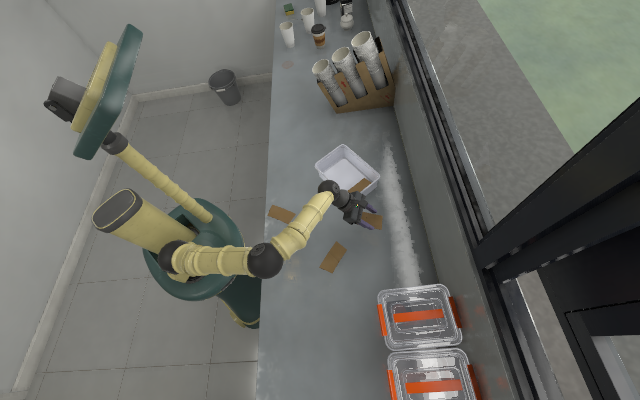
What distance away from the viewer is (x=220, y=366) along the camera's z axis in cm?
173.3

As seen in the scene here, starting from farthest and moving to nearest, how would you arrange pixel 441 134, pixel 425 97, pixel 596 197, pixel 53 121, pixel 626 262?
pixel 53 121 → pixel 425 97 → pixel 441 134 → pixel 626 262 → pixel 596 197

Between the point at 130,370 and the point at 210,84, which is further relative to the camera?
the point at 210,84

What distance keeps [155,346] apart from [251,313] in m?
0.850

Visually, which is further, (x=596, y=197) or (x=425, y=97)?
(x=425, y=97)

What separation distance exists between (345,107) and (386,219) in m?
0.656

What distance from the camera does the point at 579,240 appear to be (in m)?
0.398

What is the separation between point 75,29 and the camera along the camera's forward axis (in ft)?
8.010

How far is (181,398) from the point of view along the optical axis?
1679 millimetres

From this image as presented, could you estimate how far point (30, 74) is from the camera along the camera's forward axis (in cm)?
206.5

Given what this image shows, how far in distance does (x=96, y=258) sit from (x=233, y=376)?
5.113 ft

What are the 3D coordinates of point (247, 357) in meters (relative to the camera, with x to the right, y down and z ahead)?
(-0.469, 1.019, 1.737)

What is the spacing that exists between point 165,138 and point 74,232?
115.8 cm

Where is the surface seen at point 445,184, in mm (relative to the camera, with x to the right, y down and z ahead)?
(386, -48, 826)

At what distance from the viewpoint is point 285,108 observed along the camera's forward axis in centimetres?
153.2

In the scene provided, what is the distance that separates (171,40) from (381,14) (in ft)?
6.996

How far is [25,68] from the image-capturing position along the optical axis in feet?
6.680

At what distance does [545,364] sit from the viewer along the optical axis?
573mm

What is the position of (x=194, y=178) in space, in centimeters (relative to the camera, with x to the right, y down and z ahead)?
(-116.7, -20.0, 249.8)

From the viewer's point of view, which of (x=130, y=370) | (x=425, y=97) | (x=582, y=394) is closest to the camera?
(x=425, y=97)

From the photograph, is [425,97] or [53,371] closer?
[425,97]

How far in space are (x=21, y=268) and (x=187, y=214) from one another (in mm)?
1742

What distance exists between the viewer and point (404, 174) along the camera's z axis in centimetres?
122.3
